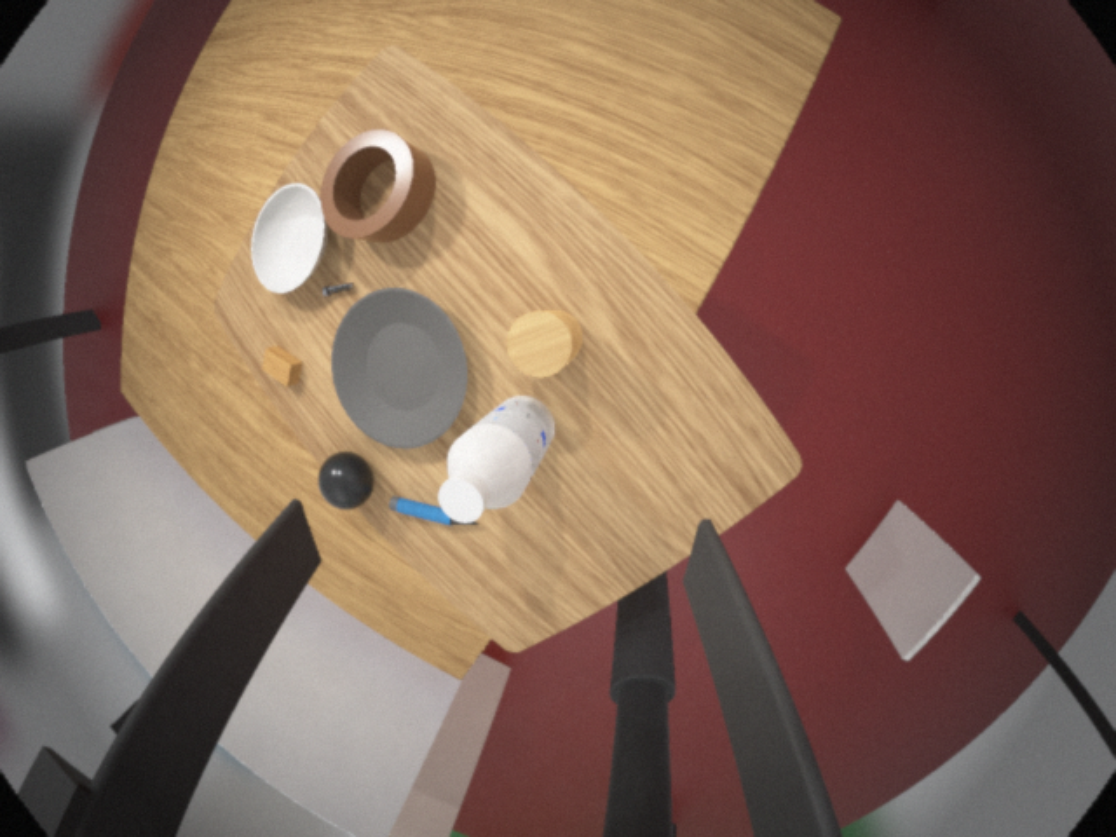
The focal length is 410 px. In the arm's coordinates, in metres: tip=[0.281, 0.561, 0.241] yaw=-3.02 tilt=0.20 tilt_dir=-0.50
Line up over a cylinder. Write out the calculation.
Cylinder: pixel (544, 342)
Going straight down, the gripper lands at: (591, 370)
Error right in the picture ≈ -0.029 m
Error up in the picture ≈ 0.031 m
Picture right, in the arm's axes = (cos(yaw), sin(yaw)) = (cos(-3.02), sin(-3.02)) = (-0.993, -0.121)
Picture up, in the arm's axes = (-sin(yaw), cos(yaw)) = (0.121, -0.993)
Move = error right × picture right + error up × picture up = -0.029 × (-0.993, -0.121) + 0.031 × (0.121, -0.993) = (0.033, -0.027) m
New position = tip + move = (0.281, 0.561) + (0.033, -0.027) = (0.314, 0.534) m
Length of the move = √(0.033² + (-0.027)²) = 0.043 m
Lined up before moving (within 0.02 m)? 0.043 ≥ 0.02, so no
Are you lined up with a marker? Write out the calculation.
Marker: pixel (422, 511)
Going straight down, the gripper lands at: (591, 370)
Error right in the picture ≈ -0.175 m
Error up in the picture ≈ -0.161 m
Picture right, in the arm's axes = (cos(yaw), sin(yaw)) = (cos(-3.02), sin(-3.02)) = (-0.993, -0.121)
Picture up, in the arm's axes = (-sin(yaw), cos(yaw)) = (0.121, -0.993)
Move = error right × picture right + error up × picture up = -0.175 × (-0.993, -0.121) + (-0.161) × (0.121, -0.993) = (0.154, 0.181) m
New position = tip + move = (0.281, 0.561) + (0.154, 0.181) = (0.435, 0.742) m
Length of the move = √(0.154² + 0.181²) = 0.238 m
Lined up (within 0.02 m)? 0.238 ≥ 0.02, so no
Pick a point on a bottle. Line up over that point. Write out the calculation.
Bottle: pixel (496, 459)
Going straight down, the gripper lands at: (591, 370)
Error right in the picture ≈ -0.049 m
Error up in the picture ≈ -0.041 m
Picture right, in the arm's axes = (cos(yaw), sin(yaw)) = (cos(-3.02), sin(-3.02)) = (-0.993, -0.121)
Picture up, in the arm's axes = (-sin(yaw), cos(yaw)) = (0.121, -0.993)
Move = error right × picture right + error up × picture up = -0.049 × (-0.993, -0.121) + (-0.041) × (0.121, -0.993) = (0.044, 0.047) m
New position = tip + move = (0.281, 0.561) + (0.044, 0.047) = (0.325, 0.608) m
Length of the move = √(0.044² + 0.047²) = 0.064 m
Lined up before moving (within 0.02 m)? 0.064 ≥ 0.02, so no
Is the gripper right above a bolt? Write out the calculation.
Bolt: pixel (337, 288)
Going straight down, the gripper lands at: (591, 370)
Error right in the picture ≈ -0.272 m
Error up in the picture ≈ 0.083 m
Picture right, in the arm's axes = (cos(yaw), sin(yaw)) = (cos(-3.02), sin(-3.02)) = (-0.993, -0.121)
Picture up, in the arm's axes = (-sin(yaw), cos(yaw)) = (0.121, -0.993)
Move = error right × picture right + error up × picture up = -0.272 × (-0.993, -0.121) + 0.083 × (0.121, -0.993) = (0.280, -0.050) m
New position = tip + move = (0.281, 0.561) + (0.280, -0.050) = (0.561, 0.511) m
Length of the move = √(0.280² + (-0.050)²) = 0.284 m
Lined up (within 0.02 m)? 0.284 ≥ 0.02, so no
